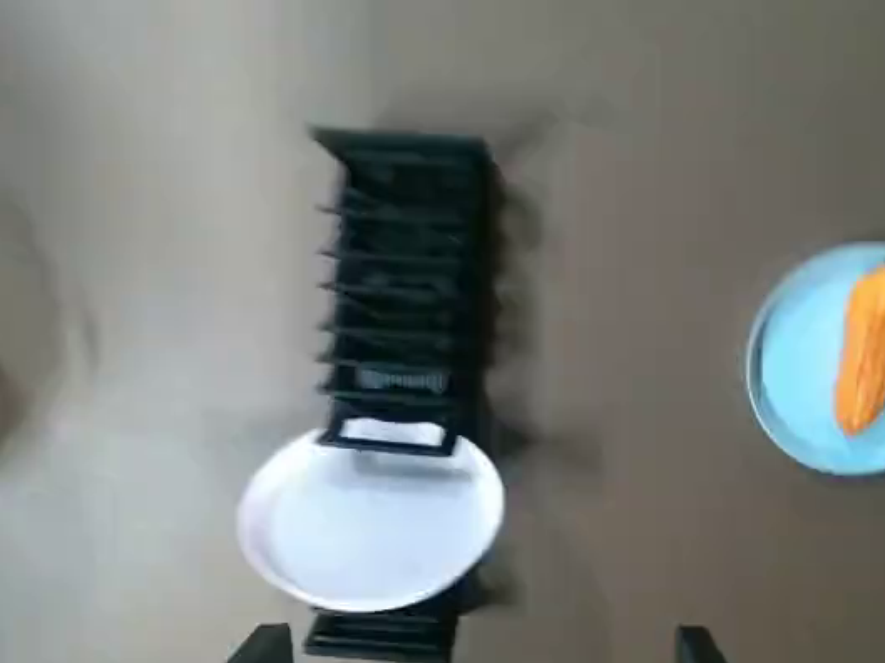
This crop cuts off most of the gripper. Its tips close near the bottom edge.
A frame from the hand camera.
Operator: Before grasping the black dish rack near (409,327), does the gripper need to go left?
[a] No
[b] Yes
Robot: [b] Yes
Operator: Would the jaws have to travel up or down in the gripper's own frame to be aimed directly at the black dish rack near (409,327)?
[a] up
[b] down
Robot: [a] up
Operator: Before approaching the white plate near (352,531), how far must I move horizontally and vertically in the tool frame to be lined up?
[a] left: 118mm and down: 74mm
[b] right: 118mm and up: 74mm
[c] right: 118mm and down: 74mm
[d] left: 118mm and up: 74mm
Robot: [a] left: 118mm and down: 74mm
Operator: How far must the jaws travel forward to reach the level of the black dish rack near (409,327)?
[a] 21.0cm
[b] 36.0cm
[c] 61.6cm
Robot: [b] 36.0cm
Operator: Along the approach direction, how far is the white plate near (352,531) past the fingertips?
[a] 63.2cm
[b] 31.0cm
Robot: [b] 31.0cm
